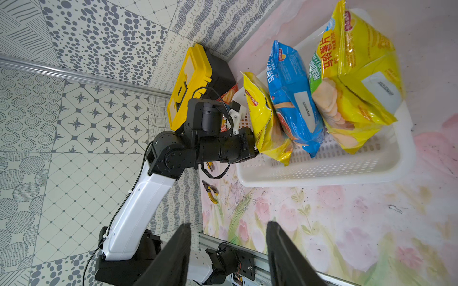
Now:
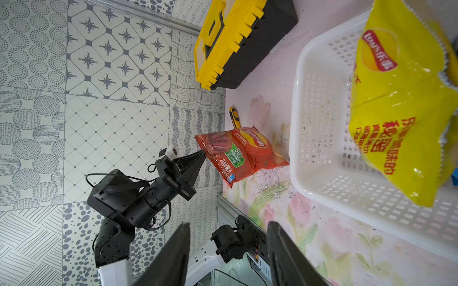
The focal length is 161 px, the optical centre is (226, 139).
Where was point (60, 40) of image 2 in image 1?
[54, 110]
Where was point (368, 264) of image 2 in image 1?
[308, 230]
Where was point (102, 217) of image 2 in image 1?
[75, 277]
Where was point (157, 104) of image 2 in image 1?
[137, 153]
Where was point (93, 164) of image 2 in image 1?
[71, 217]
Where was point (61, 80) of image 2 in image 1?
[49, 141]
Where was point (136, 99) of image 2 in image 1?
[117, 151]
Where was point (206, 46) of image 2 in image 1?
[176, 103]
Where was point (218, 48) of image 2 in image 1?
[184, 103]
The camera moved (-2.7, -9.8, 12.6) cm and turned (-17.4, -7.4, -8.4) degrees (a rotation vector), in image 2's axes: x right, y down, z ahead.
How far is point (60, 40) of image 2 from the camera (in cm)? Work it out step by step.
Match in image 1: (54, 110)
Lens distortion: small, but non-square pixels can throw off triangulation
Estimated depth ~ 53.2 cm
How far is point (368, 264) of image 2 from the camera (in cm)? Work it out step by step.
Match in image 1: (308, 230)
Lens distortion: small, but non-square pixels can throw off triangulation
Estimated depth ~ 29.5 cm
